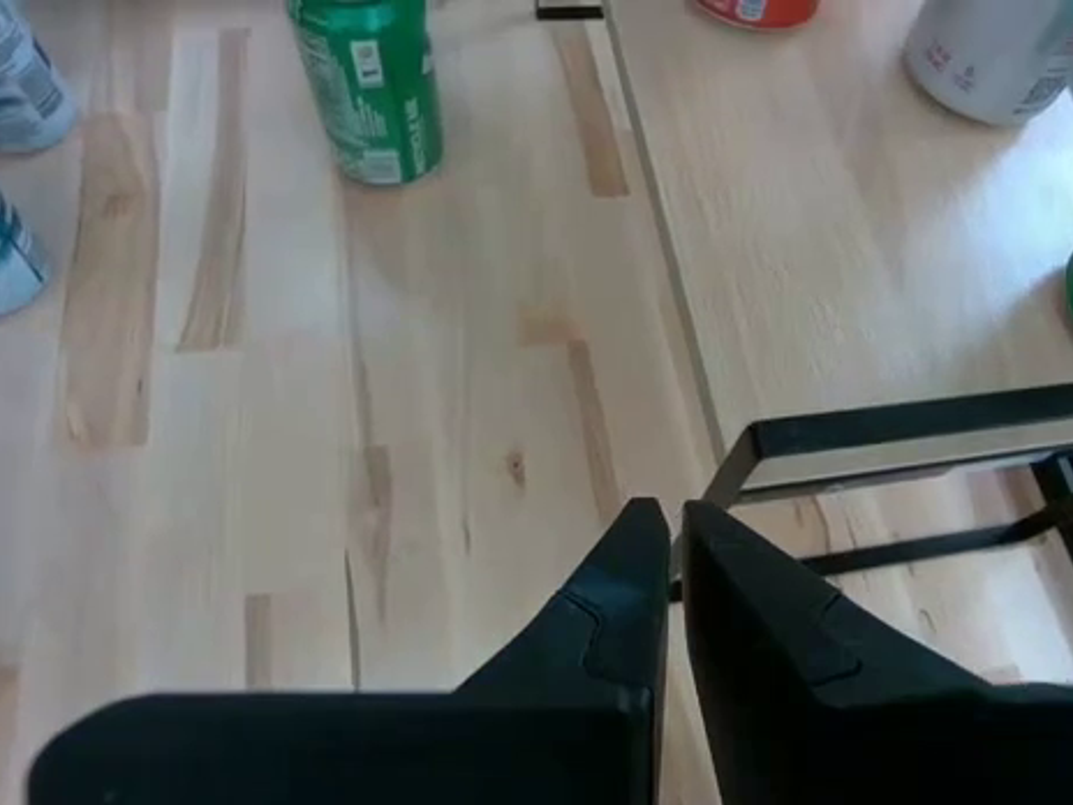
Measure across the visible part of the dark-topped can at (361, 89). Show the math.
True span ~ 5.8 cm
Edges: (316, 96), (433, 80)
Span in the image = sqrt((433 - 316)**2 + (96 - 80)**2) = 118 px
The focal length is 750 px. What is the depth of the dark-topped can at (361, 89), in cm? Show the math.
Depth = focal length * true span / span in the image = 750 * 5.8 / 118 = 36.9 cm
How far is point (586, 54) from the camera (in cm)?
50.6
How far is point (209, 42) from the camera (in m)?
0.470
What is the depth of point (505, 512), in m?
0.363
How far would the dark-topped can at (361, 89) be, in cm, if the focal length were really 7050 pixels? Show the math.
Depth = focal length * true span / span in the image = 7050 * 5.8 / 118 = 346.5 cm
